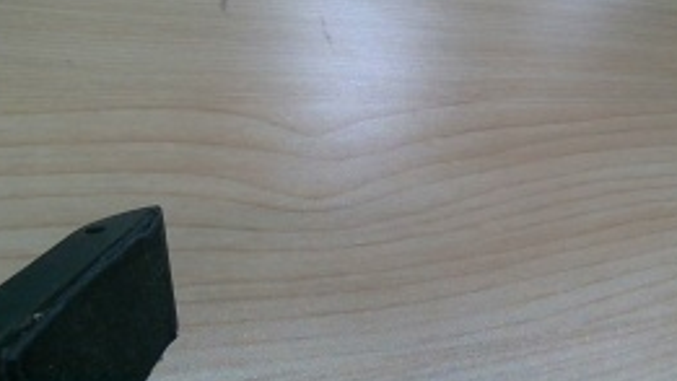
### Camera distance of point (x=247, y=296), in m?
The depth is 0.134 meters.

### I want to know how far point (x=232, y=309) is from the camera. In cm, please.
Looks like 13.1 centimeters.

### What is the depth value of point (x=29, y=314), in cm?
I'd estimate 6.4 centimeters.

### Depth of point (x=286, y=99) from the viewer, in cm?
Looks like 18.3 centimeters.

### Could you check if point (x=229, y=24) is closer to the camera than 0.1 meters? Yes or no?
No.

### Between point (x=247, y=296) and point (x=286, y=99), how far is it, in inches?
Close to 2.9 inches.

